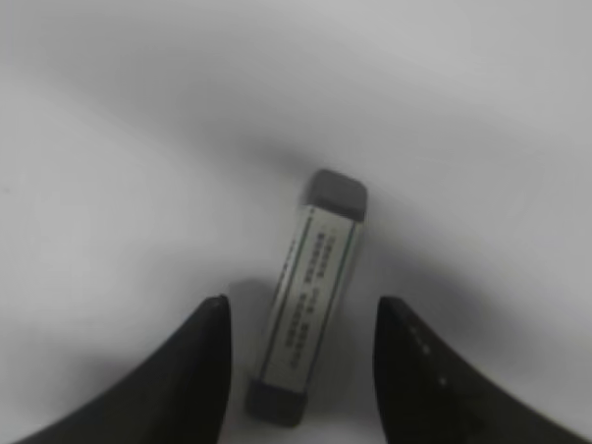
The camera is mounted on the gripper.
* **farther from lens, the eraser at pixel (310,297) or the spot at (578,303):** The spot at (578,303)
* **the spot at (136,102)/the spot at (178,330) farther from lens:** The spot at (136,102)
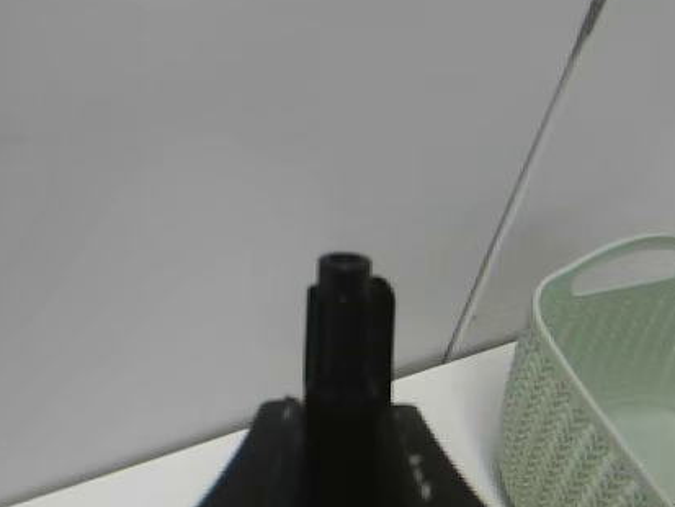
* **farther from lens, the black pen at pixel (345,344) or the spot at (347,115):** The spot at (347,115)
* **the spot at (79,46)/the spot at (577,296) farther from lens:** The spot at (577,296)
